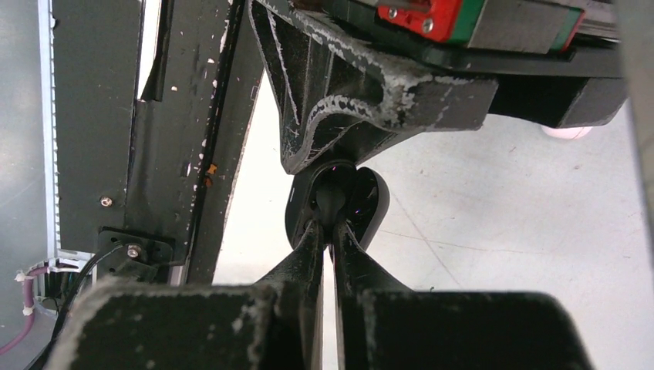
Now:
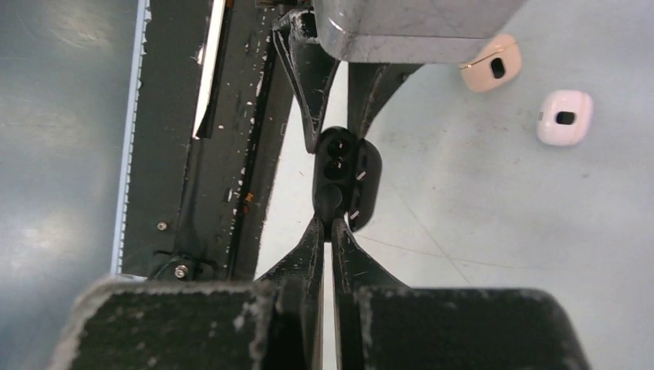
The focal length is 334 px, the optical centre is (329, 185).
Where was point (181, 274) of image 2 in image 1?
[134, 253]
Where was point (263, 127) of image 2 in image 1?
[228, 89]
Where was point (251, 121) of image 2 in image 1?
[214, 84]
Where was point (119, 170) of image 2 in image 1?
[42, 135]
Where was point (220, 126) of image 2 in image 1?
[174, 88]
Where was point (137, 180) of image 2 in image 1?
[67, 147]
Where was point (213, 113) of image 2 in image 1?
[163, 70]
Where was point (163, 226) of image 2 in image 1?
[108, 202]
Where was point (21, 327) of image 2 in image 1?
out of view
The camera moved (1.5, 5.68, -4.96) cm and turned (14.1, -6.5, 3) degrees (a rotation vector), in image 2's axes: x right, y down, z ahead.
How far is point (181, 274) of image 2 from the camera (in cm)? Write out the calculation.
Same point in image 1: (134, 253)
Lens distortion: small
With the camera's turn undone = (134, 253) rotated by (-14.1, 6.5, -3) degrees = (174, 348)
Parallax in y = 348 - 274 = 74 px
Pixels from centre = 348 - 185 = 163 px
Depth = (focal length * move down - pixels from centre * move ahead) / parallax = (334 * 5.68 - 163 * (-4.96)) / 74 = (1897.12 - (-808.48)) / 74 = 2705.6 / 74 = 36.6 cm
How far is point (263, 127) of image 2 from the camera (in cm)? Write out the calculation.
Same point in image 1: (228, 89)
Lens distortion: small
With the camera's turn undone = (228, 89) rotated by (-14.1, 6.5, -3) degrees = (269, 179)
Parallax in y = 179 - 127 = 52 px
Pixels from centre = 179 - 185 = -6 px
Depth = (focal length * move down - pixels from centre * move ahead) / parallax = (334 * 5.68 - (-6) * (-4.96)) / 52 = (1897.12 - 29.76) / 52 = 1867.36 / 52 = 35.9 cm
